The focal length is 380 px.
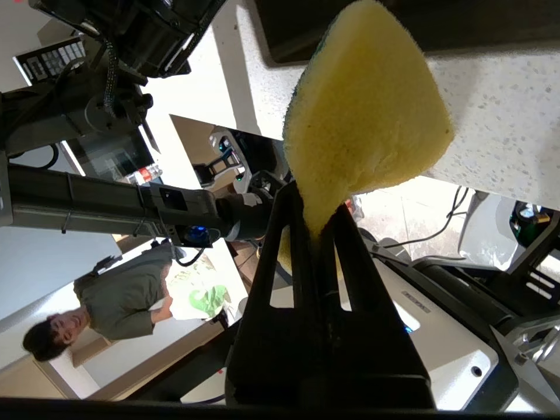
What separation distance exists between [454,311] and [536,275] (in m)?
0.51

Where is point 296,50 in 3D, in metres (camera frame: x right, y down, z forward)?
(0.021, -0.201, 0.475)

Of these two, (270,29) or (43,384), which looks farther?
(43,384)

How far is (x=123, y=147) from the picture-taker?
4.526ft

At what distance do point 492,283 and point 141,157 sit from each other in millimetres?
1237

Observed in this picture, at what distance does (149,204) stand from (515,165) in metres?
0.44

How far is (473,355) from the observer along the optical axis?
411mm

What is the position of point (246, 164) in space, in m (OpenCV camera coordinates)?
(-0.211, -0.289, 2.399)

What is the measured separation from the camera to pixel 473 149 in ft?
0.90

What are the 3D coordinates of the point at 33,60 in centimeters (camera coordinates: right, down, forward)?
(-74.7, -45.4, 112.3)

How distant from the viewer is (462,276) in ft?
2.10

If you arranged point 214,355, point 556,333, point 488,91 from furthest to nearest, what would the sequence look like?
point 556,333
point 214,355
point 488,91

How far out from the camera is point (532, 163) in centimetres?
24.2

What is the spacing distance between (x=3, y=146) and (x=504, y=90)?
43.0cm

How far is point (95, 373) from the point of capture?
3857mm

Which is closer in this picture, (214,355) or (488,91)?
(488,91)

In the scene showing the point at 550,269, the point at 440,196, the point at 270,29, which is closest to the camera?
the point at 270,29

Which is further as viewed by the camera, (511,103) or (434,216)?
(434,216)

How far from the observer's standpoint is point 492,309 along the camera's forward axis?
0.52m

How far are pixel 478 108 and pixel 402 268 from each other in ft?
1.02

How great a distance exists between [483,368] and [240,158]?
218.7 centimetres

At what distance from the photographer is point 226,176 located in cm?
273.8

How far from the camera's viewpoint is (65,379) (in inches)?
137.91
